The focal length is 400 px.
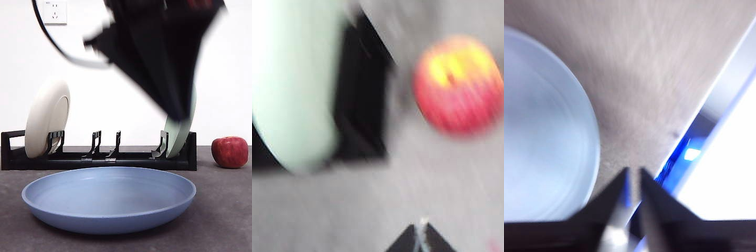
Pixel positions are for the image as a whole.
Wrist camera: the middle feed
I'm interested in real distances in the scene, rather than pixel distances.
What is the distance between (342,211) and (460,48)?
0.181m

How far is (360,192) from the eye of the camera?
374 millimetres

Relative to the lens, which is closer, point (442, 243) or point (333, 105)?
point (442, 243)

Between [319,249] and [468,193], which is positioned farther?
[319,249]

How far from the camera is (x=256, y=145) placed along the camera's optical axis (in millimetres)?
430

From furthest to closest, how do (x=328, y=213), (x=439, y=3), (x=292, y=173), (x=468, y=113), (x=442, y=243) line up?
(x=439, y=3)
(x=292, y=173)
(x=328, y=213)
(x=468, y=113)
(x=442, y=243)

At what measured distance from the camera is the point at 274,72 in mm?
258

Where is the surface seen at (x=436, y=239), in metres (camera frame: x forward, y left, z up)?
(0.112, -0.017, -0.033)

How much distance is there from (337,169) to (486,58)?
178 millimetres

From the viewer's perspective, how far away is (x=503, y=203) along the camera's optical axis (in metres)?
0.312

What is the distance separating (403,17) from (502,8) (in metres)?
0.112

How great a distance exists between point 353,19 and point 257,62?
14.1cm

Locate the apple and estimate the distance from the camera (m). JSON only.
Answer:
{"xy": [460, 84], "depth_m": 0.319}

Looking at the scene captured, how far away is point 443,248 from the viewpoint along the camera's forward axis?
0.105 m

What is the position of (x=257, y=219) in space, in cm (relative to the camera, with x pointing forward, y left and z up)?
(40.9, 11.9, -9.4)

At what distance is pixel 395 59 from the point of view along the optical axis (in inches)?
17.18

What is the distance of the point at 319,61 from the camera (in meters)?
0.310

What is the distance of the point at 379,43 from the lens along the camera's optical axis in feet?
1.334

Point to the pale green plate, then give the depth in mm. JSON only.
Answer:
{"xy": [283, 62], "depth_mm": 262}
